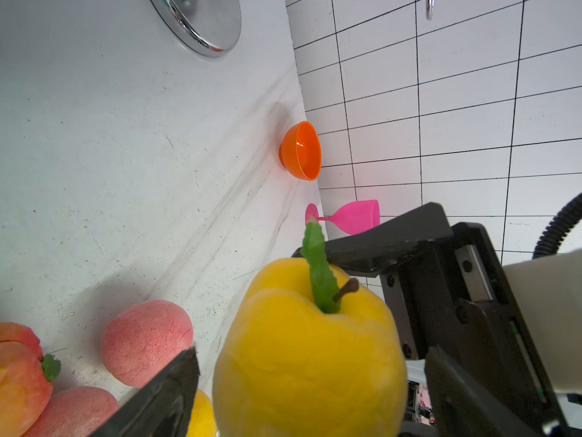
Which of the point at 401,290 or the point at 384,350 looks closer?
the point at 384,350

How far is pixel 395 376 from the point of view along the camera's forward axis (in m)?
0.076

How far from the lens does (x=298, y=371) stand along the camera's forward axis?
0.073 meters

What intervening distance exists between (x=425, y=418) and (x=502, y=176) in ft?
1.541

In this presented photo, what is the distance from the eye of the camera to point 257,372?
7.5cm

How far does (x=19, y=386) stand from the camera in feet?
0.517

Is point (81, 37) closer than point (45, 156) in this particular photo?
No

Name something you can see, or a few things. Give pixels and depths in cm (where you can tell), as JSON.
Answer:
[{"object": "orange bowl", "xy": [300, 151]}, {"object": "pink goblet", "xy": [357, 215], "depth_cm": 53.2}]

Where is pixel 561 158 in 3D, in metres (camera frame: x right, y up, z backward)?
(0.516, 0.108, -0.434)

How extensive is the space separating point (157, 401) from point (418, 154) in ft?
2.009

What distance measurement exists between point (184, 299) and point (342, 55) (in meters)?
0.559

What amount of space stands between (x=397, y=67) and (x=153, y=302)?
58.3cm

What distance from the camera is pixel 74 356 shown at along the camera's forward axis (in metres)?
0.232

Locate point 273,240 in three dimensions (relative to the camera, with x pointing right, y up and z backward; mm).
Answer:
(-32, -42, -495)

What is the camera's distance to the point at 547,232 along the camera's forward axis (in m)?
0.112

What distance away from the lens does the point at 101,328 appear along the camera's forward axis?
0.815 ft

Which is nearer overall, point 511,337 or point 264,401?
point 264,401

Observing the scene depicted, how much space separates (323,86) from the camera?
595mm
